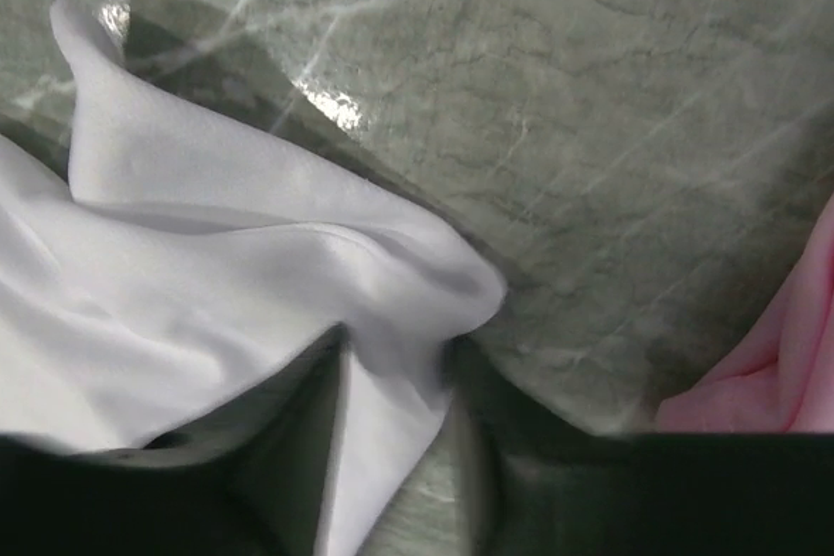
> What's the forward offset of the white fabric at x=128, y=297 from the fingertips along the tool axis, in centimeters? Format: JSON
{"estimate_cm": 0.6}
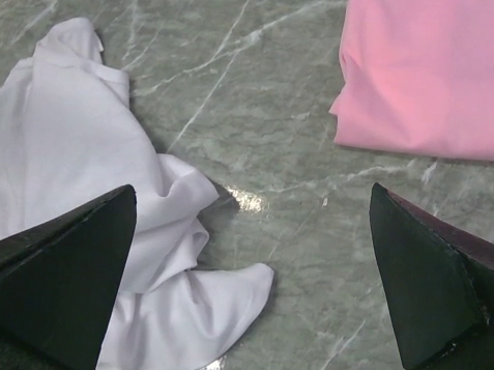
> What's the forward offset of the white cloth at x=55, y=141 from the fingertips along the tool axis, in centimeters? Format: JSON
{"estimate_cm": 17.2}
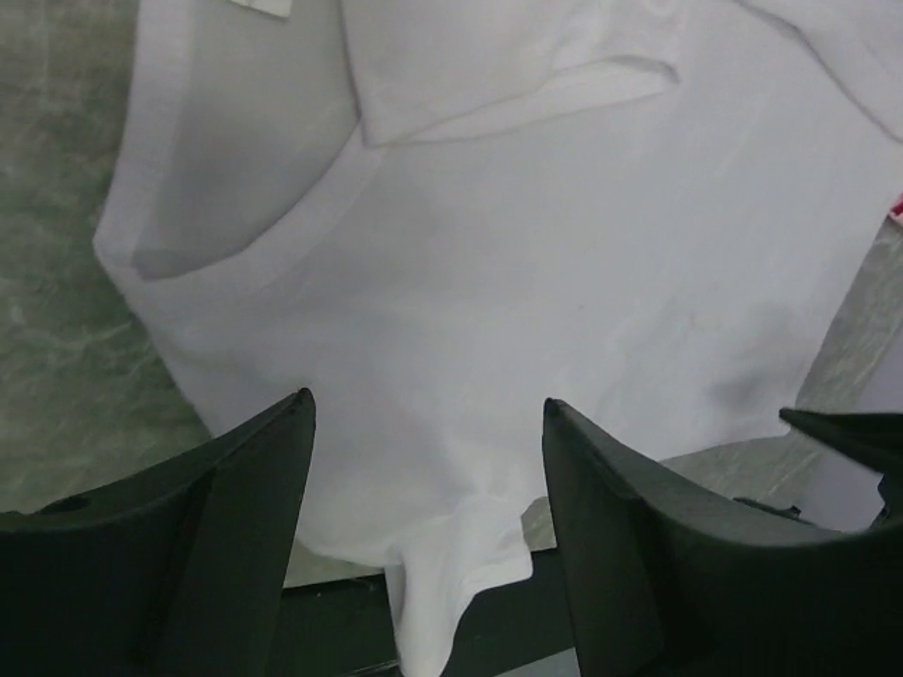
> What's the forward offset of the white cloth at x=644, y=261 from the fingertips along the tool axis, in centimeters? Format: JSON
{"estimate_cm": 15.7}
